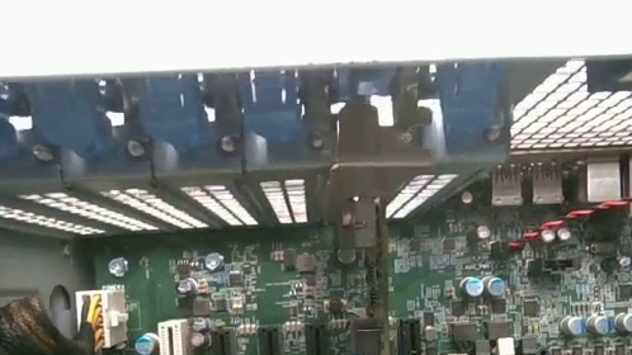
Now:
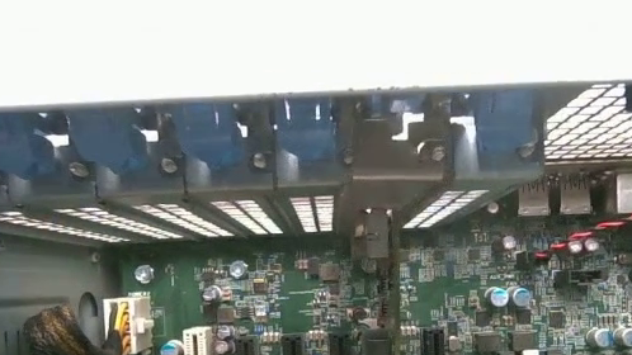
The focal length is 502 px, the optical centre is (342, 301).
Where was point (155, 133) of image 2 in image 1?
[121, 116]
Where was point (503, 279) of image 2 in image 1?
[478, 269]
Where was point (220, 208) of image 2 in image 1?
[190, 195]
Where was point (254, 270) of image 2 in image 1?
[230, 262]
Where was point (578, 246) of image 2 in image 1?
[550, 235]
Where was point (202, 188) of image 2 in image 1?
[170, 172]
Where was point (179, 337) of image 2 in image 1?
[154, 330]
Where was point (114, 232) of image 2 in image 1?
[85, 222]
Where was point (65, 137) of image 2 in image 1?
[28, 119]
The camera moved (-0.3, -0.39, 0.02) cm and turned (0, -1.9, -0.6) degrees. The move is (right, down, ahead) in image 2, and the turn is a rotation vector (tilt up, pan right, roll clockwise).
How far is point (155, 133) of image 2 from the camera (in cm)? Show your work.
Same point in image 1: (121, 116)
Lens distortion: small
Corrected for the turn = (121, 116) rotated by (0, 1.9, 0.6) degrees = (143, 116)
Parallax in y = 116 - 133 = -17 px
Pixels from centre = 116 - 301 = -185 px
Depth = (focal length * move down - pixels from centre * move ahead) / parallax = (502 * (-0.39) - (-185) * 0.02) / (-17) = (-195.78 - (-3.7)) / (-17) = -192.08 / (-17) = 11.3 cm
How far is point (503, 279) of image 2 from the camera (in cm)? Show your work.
Same point in image 1: (478, 269)
Lens distortion: small
Corrected for the turn = (478, 269) rotated by (0, 1.9, 0.6) degrees = (496, 270)
Parallax in y = 270 - 279 = -9 px, too small to triangulate
Depth ≈ 22.4 cm
